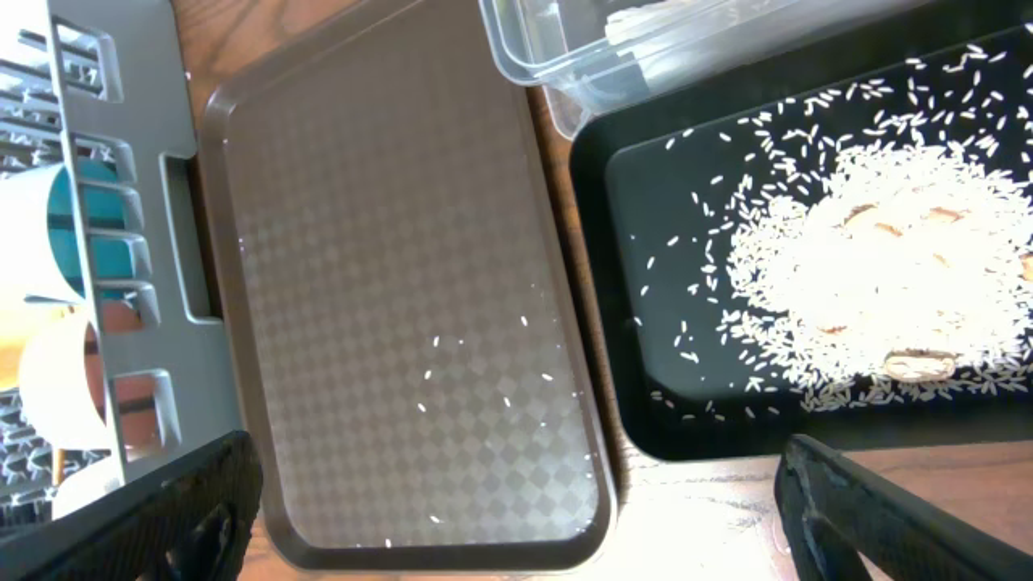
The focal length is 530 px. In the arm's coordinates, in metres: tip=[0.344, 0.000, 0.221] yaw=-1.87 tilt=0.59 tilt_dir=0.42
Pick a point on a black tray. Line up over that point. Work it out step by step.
Black tray: at (633, 184)
Where the gripper would land: (674, 351)
Offset right in the picture ≈ -0.024 m
Offset up in the picture ≈ 0.099 m
Picture right, in the arm's axes = (cos(yaw), sin(yaw)) = (cos(-1.87), sin(-1.87)) = (-0.295, -0.956)
Picture up, in the arm's axes = (-sin(yaw), cos(yaw)) = (0.956, -0.295)
Move = offset right × picture right + offset up × picture up = -0.024 × (-0.295, -0.956) + 0.099 × (0.956, -0.295) = (0.102, -0.006) m
Goal = tip + move = (0.344, 0.000) + (0.102, -0.006) = (0.446, -0.006) m
Length of the move = √(0.102² + (-0.006)²) = 0.102 m
Already lined up (within 0.02 m)? 0.102 ≥ 0.02, so no
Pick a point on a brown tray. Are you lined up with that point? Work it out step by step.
Brown tray: at (422, 418)
Where the gripper would land: (674, 351)
Offset right in the picture ≈ -0.174 m
Offset up in the picture ≈ -0.056 m
Picture right, in the arm's axes = (cos(yaw), sin(yaw)) = (cos(-1.87), sin(-1.87)) = (-0.295, -0.956)
Picture up, in the arm's axes = (-sin(yaw), cos(yaw)) = (0.956, -0.295)
Move = offset right × picture right + offset up × picture up = -0.174 × (-0.295, -0.956) + (-0.056) × (0.956, -0.295) = (-0.002, 0.183) m
Goal = tip + move = (0.344, 0.000) + (-0.002, 0.183) = (0.342, 0.183) m
Length of the move = √((-0.002)² + 0.183²) = 0.183 m
Lined up (within 0.02 m)? 0.183 ≥ 0.02, so no
